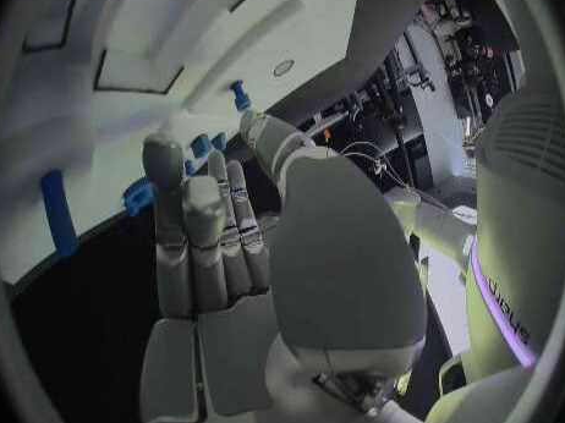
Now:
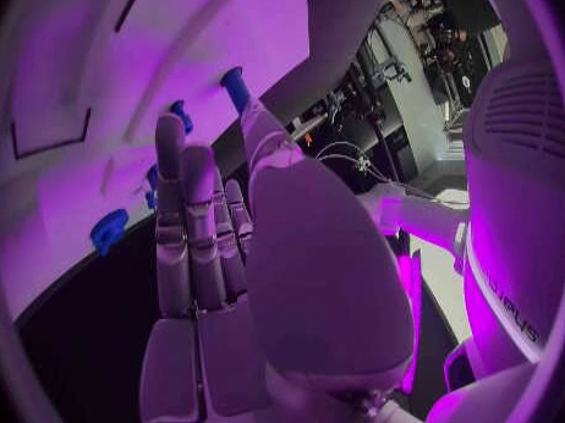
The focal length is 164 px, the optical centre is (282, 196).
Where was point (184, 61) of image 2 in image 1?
[253, 48]
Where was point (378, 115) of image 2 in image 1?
[400, 120]
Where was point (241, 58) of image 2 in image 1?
[294, 53]
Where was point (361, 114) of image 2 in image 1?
[383, 117]
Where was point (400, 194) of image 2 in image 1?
[415, 200]
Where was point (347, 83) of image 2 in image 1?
[372, 84]
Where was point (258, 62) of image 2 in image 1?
[305, 59]
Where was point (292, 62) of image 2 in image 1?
[330, 62]
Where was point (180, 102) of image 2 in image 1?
[240, 82]
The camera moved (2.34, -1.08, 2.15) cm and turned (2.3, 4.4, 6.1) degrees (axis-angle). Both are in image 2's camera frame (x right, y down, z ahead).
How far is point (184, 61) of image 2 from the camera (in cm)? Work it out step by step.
Match in image 1: (253, 48)
Lens distortion: too large to triangulate
Estimated depth: about 7.5 cm
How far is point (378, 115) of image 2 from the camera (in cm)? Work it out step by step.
Match in image 1: (400, 120)
Lens distortion: too large to triangulate
Estimated depth: about 50.7 cm
